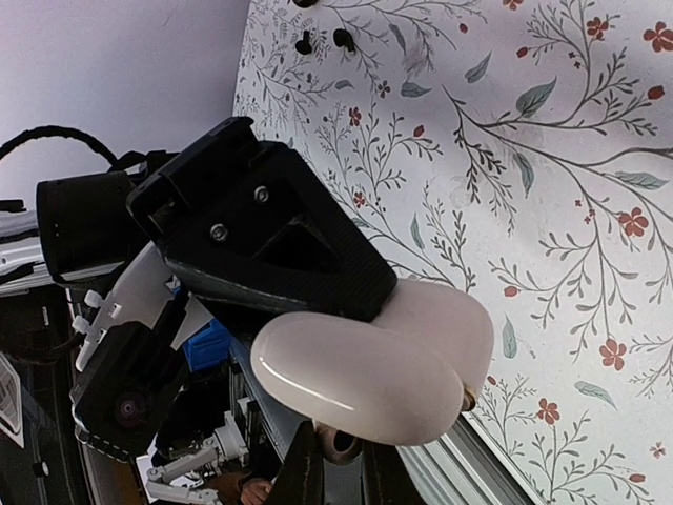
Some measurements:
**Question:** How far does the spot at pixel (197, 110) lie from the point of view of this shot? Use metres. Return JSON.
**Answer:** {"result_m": 0.628}

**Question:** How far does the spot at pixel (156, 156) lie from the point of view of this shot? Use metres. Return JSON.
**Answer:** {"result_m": 0.251}

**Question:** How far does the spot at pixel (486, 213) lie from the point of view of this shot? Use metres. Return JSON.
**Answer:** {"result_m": 0.218}

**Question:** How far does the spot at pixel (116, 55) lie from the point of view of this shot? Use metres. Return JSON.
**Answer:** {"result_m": 0.473}

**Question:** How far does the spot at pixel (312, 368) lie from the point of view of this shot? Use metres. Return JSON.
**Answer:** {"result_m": 0.070}

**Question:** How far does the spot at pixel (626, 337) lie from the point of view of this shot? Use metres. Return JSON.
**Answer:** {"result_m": 0.147}

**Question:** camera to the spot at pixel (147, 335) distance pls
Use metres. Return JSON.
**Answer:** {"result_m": 0.124}

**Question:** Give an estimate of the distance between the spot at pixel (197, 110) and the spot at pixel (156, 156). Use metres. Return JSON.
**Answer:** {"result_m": 0.446}

